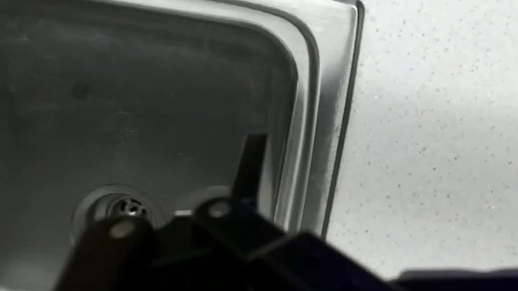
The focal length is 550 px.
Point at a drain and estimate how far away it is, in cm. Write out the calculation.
Position in the image: (114, 201)
Edges: (72, 215), (152, 203)
Size in the image = √((152 − 72)² + (215 − 203)²) = 81 px
Real size ≈ 9.3 cm
Depth = focal length × real size ÷ size in the image = 550 × 9.3 ÷ 81 = 63.1 cm
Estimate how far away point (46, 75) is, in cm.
59.7
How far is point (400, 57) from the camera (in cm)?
49.1
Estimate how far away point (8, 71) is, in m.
0.592
